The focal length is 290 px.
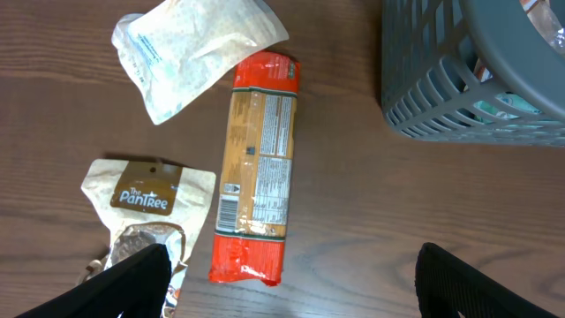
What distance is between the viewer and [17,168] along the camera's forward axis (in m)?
0.388

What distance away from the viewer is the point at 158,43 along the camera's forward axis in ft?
1.148

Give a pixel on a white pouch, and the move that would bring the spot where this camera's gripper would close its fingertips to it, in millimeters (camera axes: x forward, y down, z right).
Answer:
[191,57], offset (271, -164, -119)

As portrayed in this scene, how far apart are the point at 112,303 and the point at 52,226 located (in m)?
0.413

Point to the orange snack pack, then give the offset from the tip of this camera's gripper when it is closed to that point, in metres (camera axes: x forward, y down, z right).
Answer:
[256, 168], offset (0.256, -0.023, -0.033)

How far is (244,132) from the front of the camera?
356 mm

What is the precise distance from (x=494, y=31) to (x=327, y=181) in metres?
0.280

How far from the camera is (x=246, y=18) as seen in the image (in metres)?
0.363

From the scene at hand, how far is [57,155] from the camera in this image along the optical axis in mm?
388

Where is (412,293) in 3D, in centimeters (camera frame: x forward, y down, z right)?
(36.2, 17.1, 16.3)

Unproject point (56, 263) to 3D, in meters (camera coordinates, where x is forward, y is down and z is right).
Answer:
(0.375, 0.138, -0.302)

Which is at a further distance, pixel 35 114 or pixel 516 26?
pixel 35 114

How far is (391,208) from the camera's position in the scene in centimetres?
37.2

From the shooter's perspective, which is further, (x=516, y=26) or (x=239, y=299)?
(x=239, y=299)

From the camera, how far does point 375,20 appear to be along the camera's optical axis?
397mm

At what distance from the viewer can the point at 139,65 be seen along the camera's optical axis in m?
0.370

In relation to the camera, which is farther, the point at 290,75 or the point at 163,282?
the point at 290,75

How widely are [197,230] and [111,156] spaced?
0.509 ft

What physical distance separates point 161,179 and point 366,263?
0.924ft
